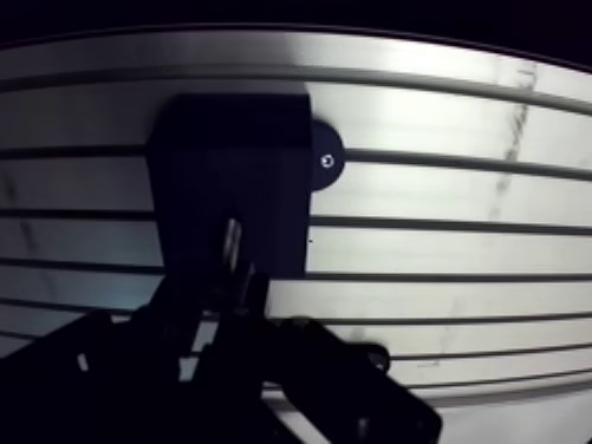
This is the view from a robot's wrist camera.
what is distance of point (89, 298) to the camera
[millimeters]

346 mm

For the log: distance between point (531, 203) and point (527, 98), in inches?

3.1 in

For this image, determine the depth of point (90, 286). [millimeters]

337 mm

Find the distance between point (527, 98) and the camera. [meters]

0.251 m

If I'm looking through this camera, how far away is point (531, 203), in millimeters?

291 mm

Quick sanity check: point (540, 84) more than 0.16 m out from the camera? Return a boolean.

true

